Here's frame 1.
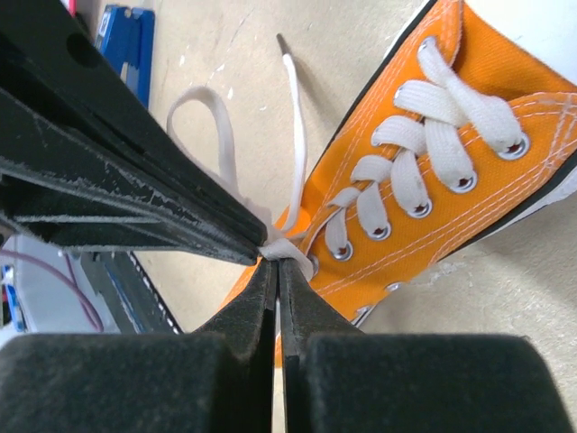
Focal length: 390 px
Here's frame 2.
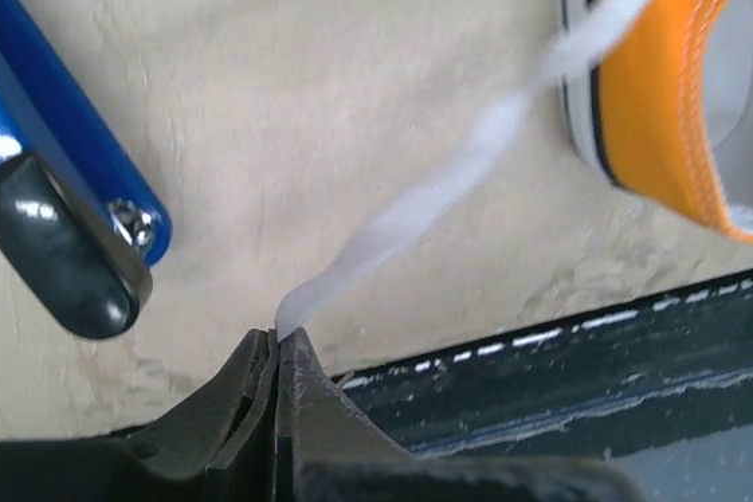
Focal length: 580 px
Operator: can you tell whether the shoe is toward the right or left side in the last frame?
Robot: right
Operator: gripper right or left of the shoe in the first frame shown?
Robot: left
